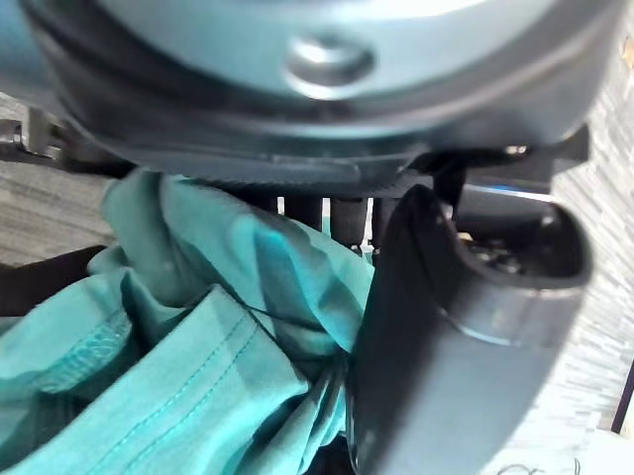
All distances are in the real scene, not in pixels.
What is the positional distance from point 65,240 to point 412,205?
716 mm

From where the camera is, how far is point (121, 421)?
6.3 cm

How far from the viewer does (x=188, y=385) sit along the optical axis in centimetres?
7.0

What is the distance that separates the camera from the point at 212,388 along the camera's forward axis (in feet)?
0.236

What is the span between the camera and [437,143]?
0.170 feet

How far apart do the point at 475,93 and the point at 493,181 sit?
1.5 centimetres

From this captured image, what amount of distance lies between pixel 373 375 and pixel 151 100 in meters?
0.066

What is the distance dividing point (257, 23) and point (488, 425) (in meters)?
0.073

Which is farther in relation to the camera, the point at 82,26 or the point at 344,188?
the point at 344,188

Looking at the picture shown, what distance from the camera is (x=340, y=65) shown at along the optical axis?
1.63 inches

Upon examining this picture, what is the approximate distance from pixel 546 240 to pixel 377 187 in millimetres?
35

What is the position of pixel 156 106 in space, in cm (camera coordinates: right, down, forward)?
(-2.7, -2.3, 4.6)

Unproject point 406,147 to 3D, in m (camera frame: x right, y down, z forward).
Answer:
(0.014, -0.019, 0.053)

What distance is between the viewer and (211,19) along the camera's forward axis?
3.7 cm

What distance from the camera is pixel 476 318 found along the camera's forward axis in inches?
1.69

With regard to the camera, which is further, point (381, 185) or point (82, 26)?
point (381, 185)

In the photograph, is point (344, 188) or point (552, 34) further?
point (344, 188)

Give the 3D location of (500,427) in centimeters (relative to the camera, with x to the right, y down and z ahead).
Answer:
(3.1, 3.1, 5.3)

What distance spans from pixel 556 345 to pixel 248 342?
0.066m

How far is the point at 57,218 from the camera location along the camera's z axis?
54.0 cm

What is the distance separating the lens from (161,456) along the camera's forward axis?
66 millimetres
